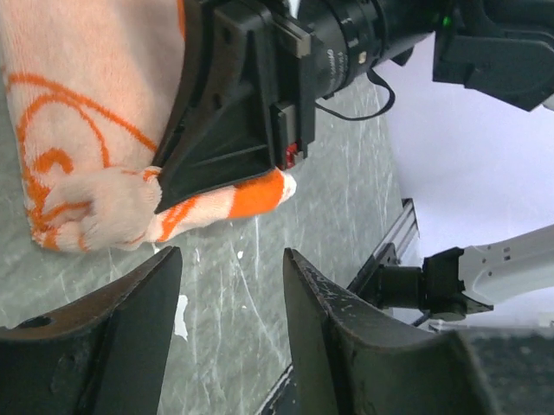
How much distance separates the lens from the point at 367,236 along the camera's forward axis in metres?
0.591

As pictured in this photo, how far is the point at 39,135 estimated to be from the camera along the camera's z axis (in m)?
0.173

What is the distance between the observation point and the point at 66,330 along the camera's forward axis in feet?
0.210

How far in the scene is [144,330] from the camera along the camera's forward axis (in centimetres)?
9.5

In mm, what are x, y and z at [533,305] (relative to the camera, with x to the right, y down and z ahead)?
(490, 188, 751)

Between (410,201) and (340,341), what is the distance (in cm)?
80.5

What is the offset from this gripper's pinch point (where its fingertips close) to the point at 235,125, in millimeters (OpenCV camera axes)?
(-4, -62, 51)

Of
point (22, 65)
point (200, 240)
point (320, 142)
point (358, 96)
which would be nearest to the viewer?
point (22, 65)

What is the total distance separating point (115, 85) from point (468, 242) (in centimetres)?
77.4

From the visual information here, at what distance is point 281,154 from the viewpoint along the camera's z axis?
0.218 meters

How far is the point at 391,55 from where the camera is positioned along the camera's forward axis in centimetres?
23.0

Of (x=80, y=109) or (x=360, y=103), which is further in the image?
(x=360, y=103)

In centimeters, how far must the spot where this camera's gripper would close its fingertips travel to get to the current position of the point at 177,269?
2.1

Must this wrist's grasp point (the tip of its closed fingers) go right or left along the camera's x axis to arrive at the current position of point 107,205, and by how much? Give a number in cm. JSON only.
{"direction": "left", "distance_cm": 6.8}

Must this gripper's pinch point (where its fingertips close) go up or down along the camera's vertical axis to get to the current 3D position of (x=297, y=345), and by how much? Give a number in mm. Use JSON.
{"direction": "down", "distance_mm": 20}

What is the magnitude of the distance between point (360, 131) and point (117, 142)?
46.4 cm

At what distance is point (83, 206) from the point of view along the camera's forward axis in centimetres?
18.4

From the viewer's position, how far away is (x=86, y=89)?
0.639ft

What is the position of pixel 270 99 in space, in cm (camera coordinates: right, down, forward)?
(-0.4, -5.5, 19.1)

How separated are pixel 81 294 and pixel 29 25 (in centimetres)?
14.4

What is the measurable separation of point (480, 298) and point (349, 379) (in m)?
0.490

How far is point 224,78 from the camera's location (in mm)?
175

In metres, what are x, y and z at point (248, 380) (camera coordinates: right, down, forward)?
(-0.025, 0.152, 0.325)

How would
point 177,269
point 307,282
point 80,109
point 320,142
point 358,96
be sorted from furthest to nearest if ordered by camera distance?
point 358,96 > point 320,142 > point 80,109 > point 177,269 > point 307,282

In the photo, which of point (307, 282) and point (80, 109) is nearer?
point (307, 282)

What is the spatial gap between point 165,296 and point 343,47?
0.518 feet
